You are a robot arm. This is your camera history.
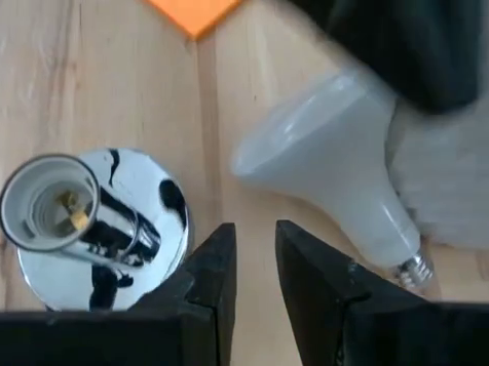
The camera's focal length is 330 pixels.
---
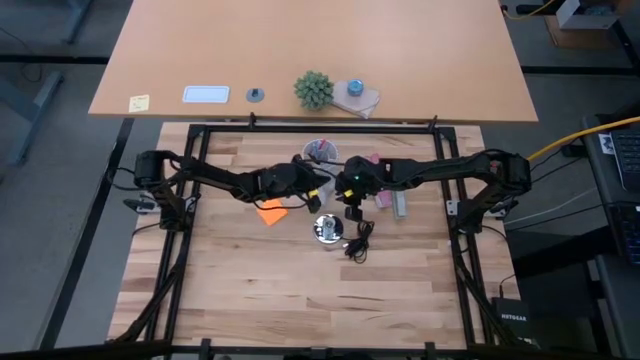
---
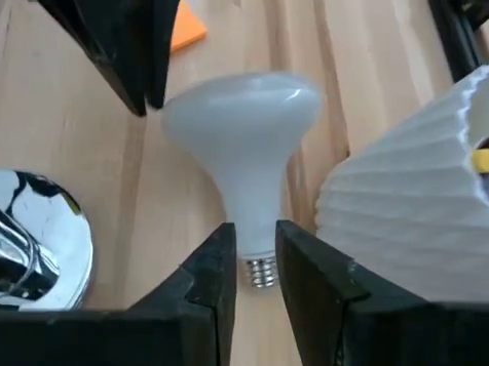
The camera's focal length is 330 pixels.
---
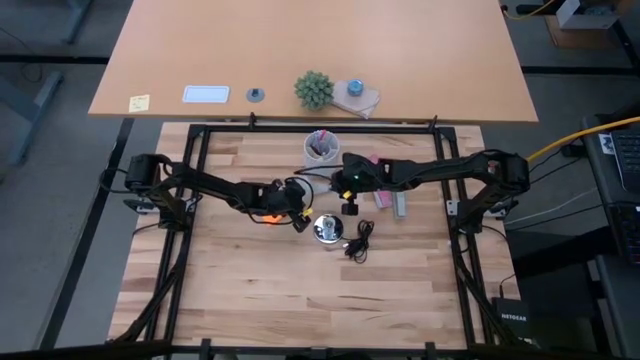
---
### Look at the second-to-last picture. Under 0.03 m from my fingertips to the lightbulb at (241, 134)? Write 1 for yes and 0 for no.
0

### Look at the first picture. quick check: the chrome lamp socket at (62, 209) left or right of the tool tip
left

